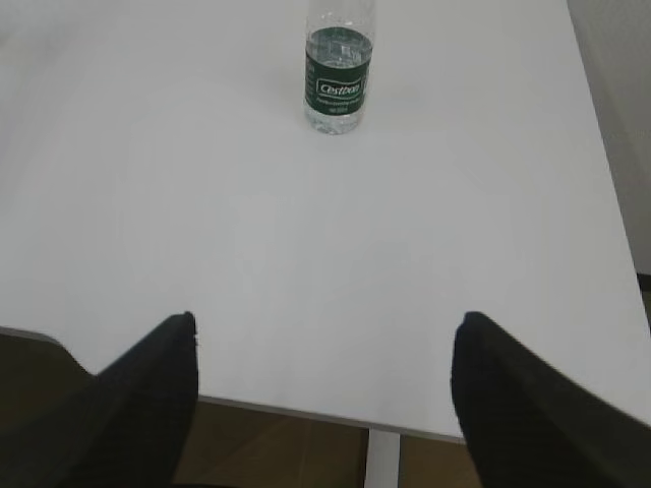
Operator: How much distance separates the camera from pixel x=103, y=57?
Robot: About 54.1 centimeters from the camera.
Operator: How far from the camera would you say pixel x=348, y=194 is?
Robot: I'd estimate 45.1 centimeters.
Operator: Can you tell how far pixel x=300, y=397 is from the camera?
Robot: Pixel x=300, y=397 sits about 34.5 centimeters away.
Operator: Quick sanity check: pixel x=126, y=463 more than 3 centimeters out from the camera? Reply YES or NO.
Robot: YES
